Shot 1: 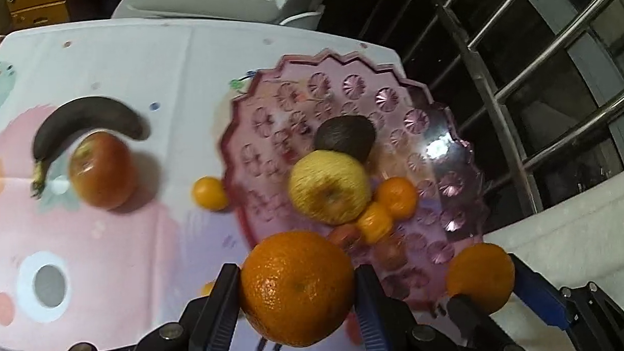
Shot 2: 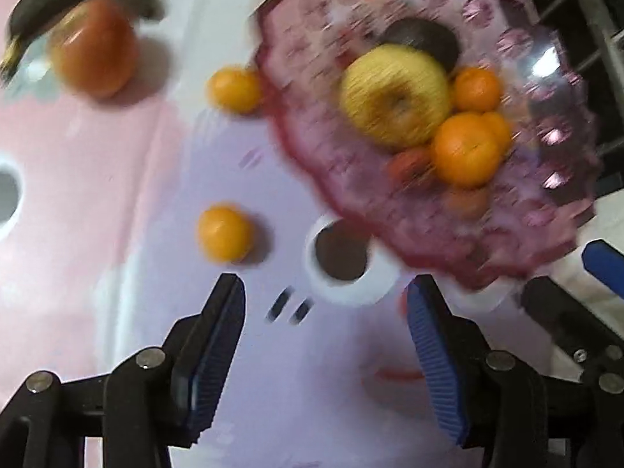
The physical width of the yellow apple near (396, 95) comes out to 6.6 cm.
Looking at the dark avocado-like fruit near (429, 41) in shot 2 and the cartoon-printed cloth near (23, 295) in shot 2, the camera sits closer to the cartoon-printed cloth.
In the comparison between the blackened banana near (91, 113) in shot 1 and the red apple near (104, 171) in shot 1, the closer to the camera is the red apple.
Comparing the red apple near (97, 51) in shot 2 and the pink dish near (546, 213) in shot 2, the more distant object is the pink dish.
